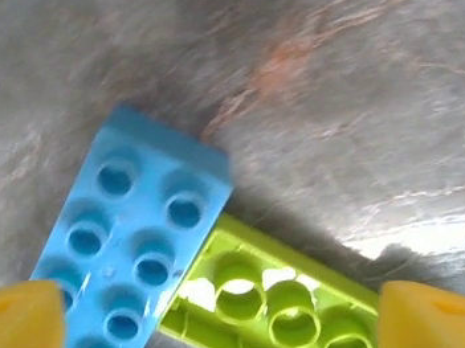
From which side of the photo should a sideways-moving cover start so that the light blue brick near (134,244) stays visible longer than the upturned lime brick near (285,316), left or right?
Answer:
Right
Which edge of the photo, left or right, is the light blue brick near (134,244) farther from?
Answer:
Right
